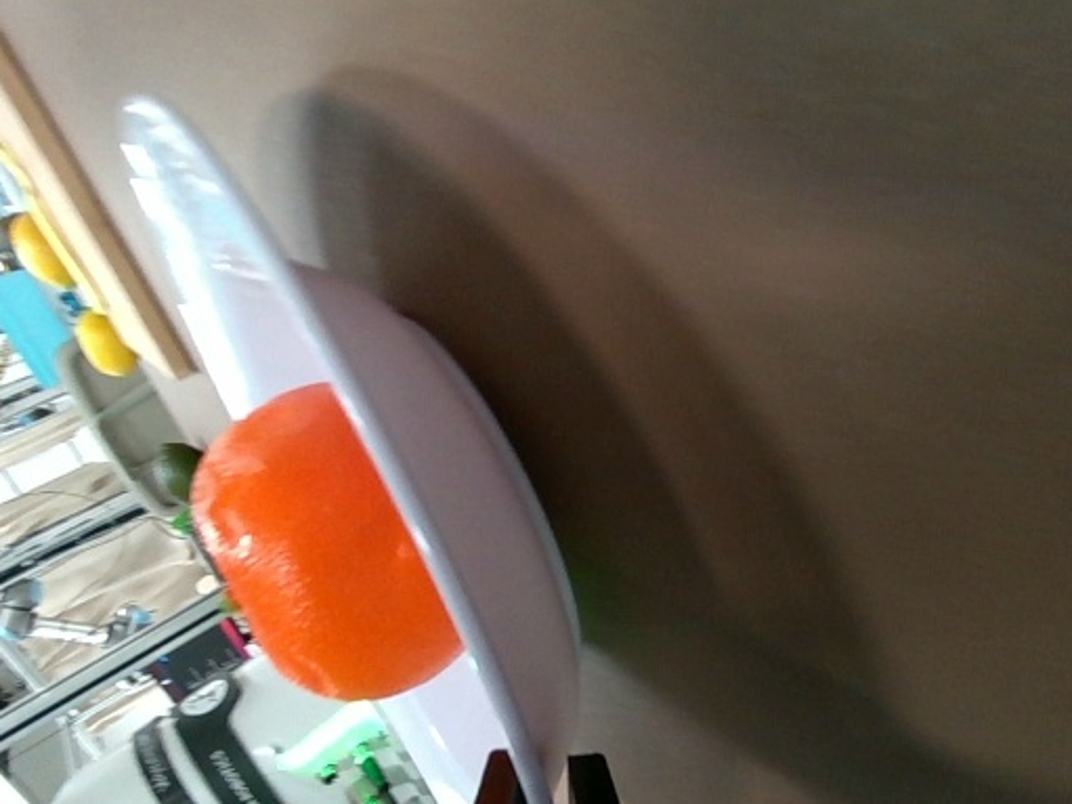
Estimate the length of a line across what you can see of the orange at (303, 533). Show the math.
Real size ≈ 6.4 cm
Edge pixels: (244, 421), (389, 696)
Size in pixels = √((389 - 244)² + (696 - 421)²) = 311 px
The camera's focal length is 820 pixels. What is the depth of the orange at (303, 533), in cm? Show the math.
Depth = focal length × real size / size in pixels = 820 × 6.4 / 311 = 16.9 cm
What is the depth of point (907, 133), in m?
0.07
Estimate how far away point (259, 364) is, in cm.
22.4
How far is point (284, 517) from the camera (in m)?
0.15
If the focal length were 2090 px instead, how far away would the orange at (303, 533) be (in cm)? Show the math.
Depth = focal length × real size / size in pixels = 2090 × 6.4 / 311 = 43.0 cm
